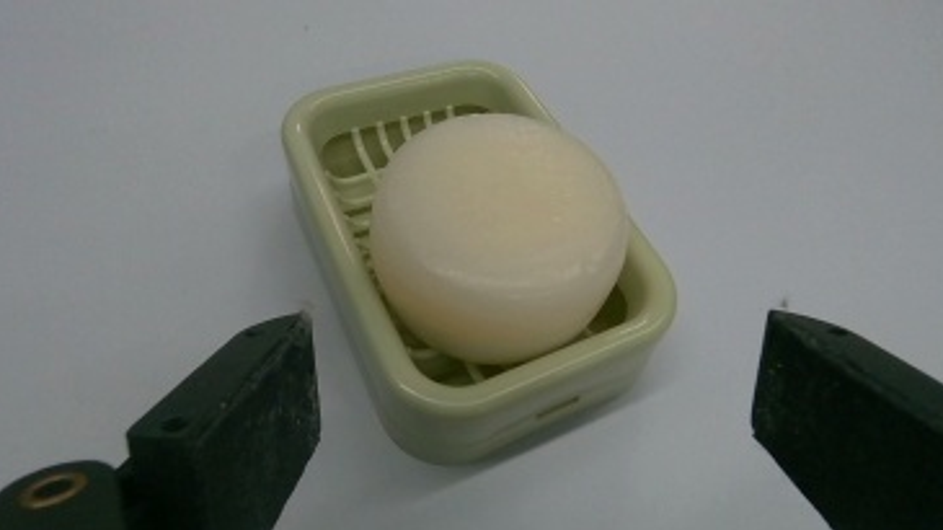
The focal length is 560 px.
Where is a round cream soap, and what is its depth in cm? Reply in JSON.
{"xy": [499, 233], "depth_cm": 13.6}
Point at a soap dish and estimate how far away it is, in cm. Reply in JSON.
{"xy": [448, 427], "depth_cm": 13.7}
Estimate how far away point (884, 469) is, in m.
0.073
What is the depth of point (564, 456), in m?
0.160
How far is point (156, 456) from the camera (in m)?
0.065
